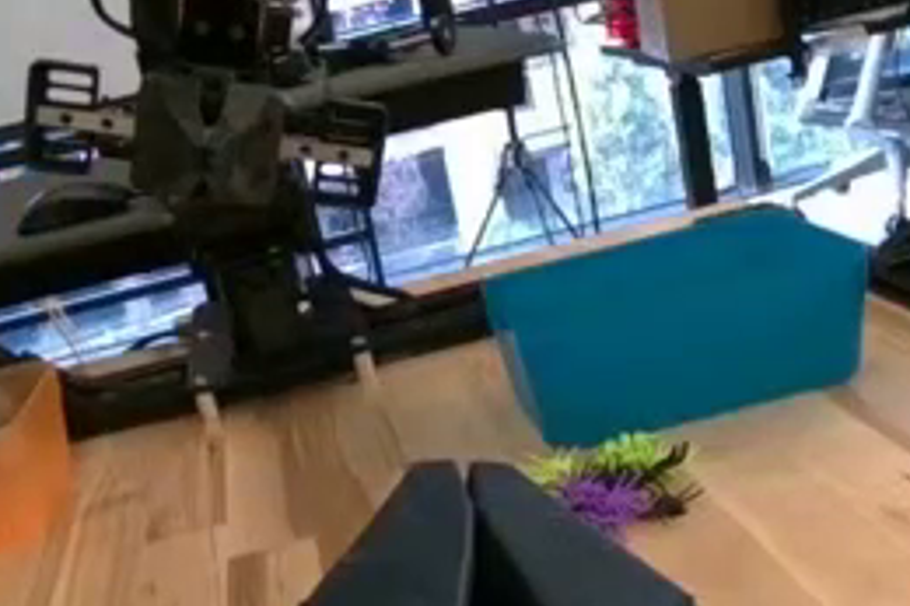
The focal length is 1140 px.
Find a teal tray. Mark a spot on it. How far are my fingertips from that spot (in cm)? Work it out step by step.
Where the fingertips would meet: at (479, 508), depth ≈ 10.9 cm
Teal tray: at (684, 327), depth ≈ 57.7 cm
Ahead = object depth − fingertip depth = 57.7 − 10.9 = 46.8 cm
Right of the fingertips ≈ 14.9 cm
Down from the fingertips ≈ -1.2 cm
Distance = √(ahead² + right² + down²) = √(46.8² + 14.9² + (-1.2)²) = 49.1 cm
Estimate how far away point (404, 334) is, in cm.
77.8
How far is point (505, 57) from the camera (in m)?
1.17
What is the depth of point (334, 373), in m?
0.77
